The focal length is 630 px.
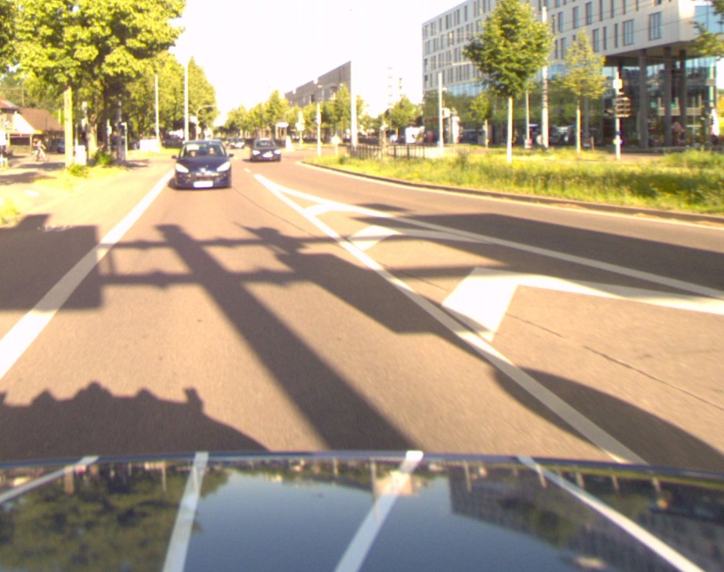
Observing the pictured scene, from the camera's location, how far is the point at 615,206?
12.8 metres

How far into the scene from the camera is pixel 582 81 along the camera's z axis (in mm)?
37409

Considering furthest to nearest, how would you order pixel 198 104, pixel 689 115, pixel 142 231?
pixel 689 115 > pixel 198 104 > pixel 142 231

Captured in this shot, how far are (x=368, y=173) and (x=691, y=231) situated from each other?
13.7 m

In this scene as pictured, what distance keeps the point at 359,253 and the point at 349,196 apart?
26.5ft

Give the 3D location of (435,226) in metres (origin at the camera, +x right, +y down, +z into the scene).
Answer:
(1.14, -1.08, 11.60)

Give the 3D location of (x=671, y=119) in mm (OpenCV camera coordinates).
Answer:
(31069, -18008, 73797)

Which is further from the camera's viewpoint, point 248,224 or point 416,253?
point 248,224

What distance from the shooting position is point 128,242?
981 centimetres

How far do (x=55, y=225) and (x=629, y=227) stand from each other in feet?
33.7

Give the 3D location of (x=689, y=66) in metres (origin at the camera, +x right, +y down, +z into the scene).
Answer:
(34.29, -24.41, 75.76)

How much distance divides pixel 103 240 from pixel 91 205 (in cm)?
599

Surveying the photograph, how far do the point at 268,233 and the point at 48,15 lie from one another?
1411 centimetres

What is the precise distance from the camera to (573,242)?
10070mm

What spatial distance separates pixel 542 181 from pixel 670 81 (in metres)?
65.3

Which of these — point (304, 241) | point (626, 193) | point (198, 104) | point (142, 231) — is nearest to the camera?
point (304, 241)

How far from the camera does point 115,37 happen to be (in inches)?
787

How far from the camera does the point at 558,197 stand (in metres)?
13.9

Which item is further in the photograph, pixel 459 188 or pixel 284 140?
pixel 284 140

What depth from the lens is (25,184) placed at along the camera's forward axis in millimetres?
20071

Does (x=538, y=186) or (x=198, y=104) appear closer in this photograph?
(x=538, y=186)

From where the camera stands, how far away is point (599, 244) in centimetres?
991

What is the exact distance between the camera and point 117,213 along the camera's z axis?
13.7 metres
